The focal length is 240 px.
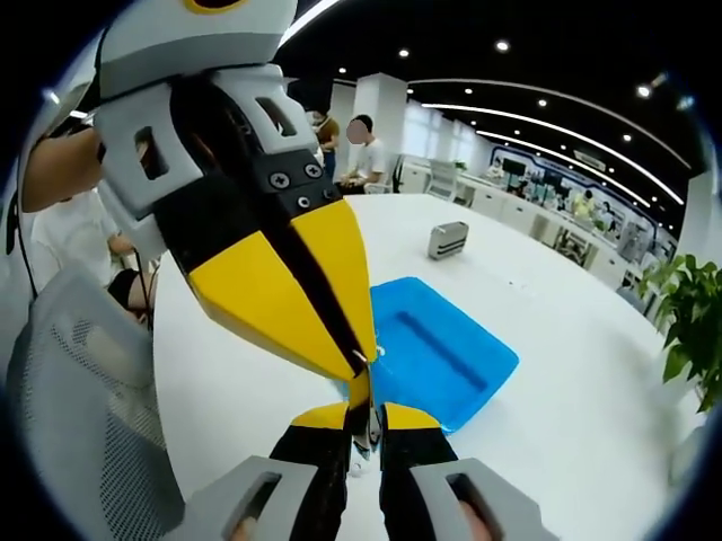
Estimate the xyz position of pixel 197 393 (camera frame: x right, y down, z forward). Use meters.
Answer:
(-0.164, 0.106, 0.174)

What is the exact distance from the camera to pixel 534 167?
4.234 m

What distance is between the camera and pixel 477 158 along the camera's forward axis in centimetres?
531.2

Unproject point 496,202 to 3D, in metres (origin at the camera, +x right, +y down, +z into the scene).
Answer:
(1.513, -0.963, 2.303)

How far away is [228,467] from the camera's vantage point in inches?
4.93

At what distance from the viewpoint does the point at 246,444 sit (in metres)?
0.147

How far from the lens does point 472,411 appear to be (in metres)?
0.146

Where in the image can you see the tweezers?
[361,443]

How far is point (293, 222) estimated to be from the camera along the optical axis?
2.43 inches

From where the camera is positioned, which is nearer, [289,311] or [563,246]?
[289,311]

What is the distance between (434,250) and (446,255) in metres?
0.037

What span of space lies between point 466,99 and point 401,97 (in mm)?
1513

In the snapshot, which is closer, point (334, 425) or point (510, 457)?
point (334, 425)

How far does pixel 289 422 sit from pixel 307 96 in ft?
6.630

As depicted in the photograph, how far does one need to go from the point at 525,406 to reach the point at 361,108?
14.498ft

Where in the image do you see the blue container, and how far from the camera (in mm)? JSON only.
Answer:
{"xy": [451, 351], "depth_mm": 256}

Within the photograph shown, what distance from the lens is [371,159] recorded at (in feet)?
6.571

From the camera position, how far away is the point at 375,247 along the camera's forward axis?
491mm

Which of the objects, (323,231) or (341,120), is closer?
(323,231)
